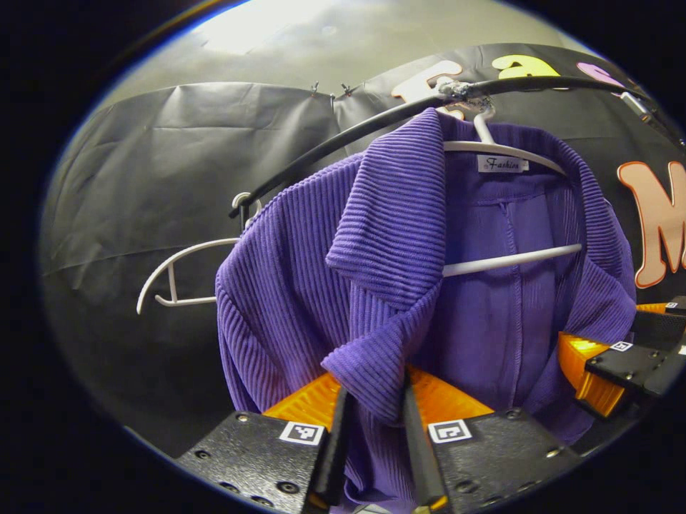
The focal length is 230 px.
[request] I need to know if the purple ribbed jacket @ (290,285) is closer than 69 mm to the camera. Yes or no?
[reply] No
[request] depth of the black rail @ (347,138)
[millimeters] No need to be exact.
[reply] That's 209 mm.
[request] Is the spot at pixel (237,270) or the spot at pixel (298,118) the nearer one?
[reply] The spot at pixel (237,270), by the look of it.
[request] Tell me the distance between the camera and the spot at pixel (216,175). [millimeters] No need to be exact.
[reply] I'd say 455 mm.
[request] Any idea how far the spot at pixel (384,221) is from the spot at pixel (430,111), in millimeters? No need to be exact.
[reply] 91 mm or so.
[request] How much farther off is the spot at pixel (344,154) than the spot at pixel (384,221), in millimeters? No need to be exact.
[reply] My estimate is 595 mm.
